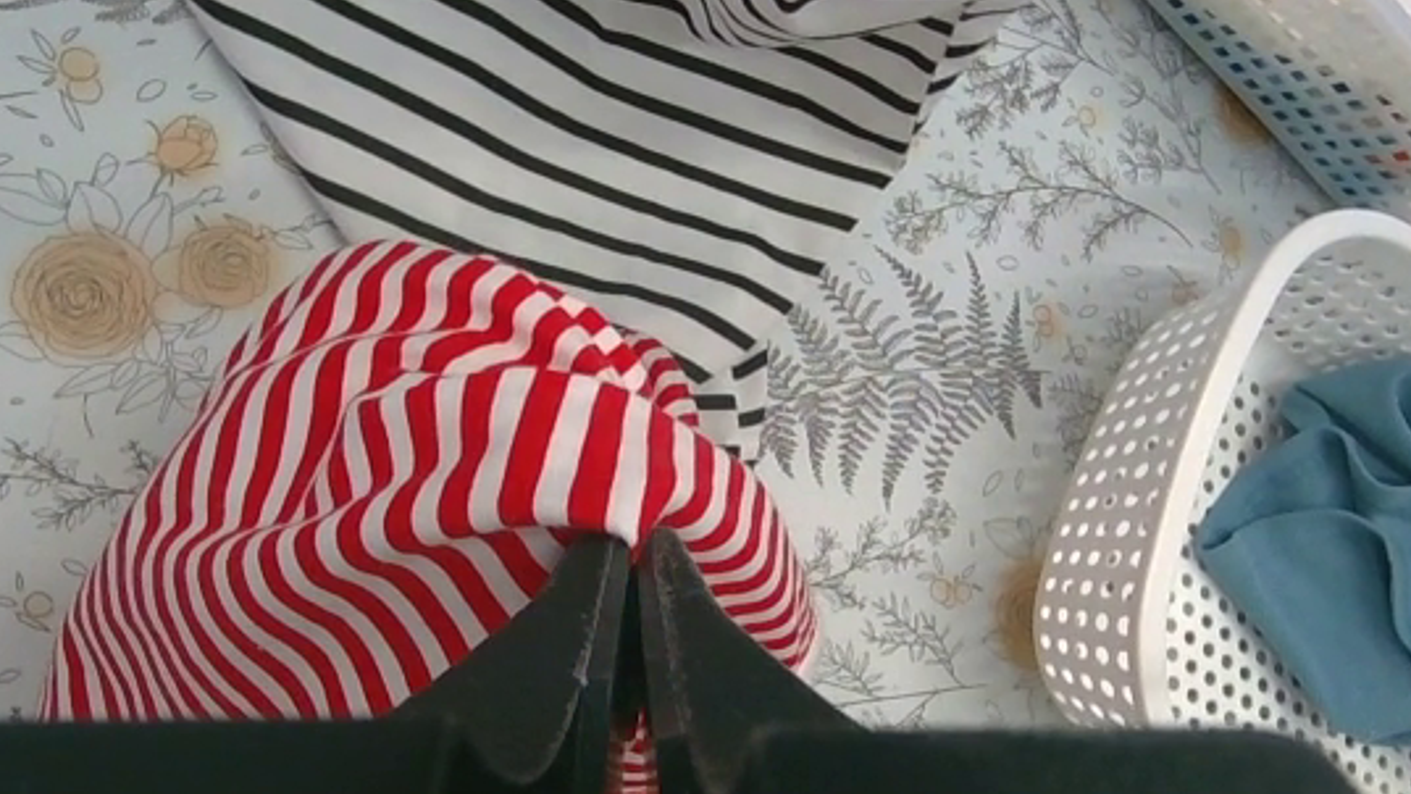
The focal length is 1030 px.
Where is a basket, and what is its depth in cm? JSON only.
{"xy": [1144, 642], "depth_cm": 32.4}
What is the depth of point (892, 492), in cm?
40.1
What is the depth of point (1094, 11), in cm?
45.4
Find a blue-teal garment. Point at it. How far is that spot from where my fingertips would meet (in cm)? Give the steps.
Where the fingertips would meet: pixel (632, 547), depth ≈ 14.9 cm
Blue-teal garment: pixel (1354, 542), depth ≈ 43.4 cm
Ahead = object depth - fingertip depth = 43.4 - 14.9 = 28.5 cm
Right of the fingertips ≈ 30.5 cm
Down from the fingertips ≈ 3.3 cm
Total distance = √(ahead² + right² + down²) = √(28.5² + 30.5² + 3.3²) = 41.9 cm
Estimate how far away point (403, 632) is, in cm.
15.6
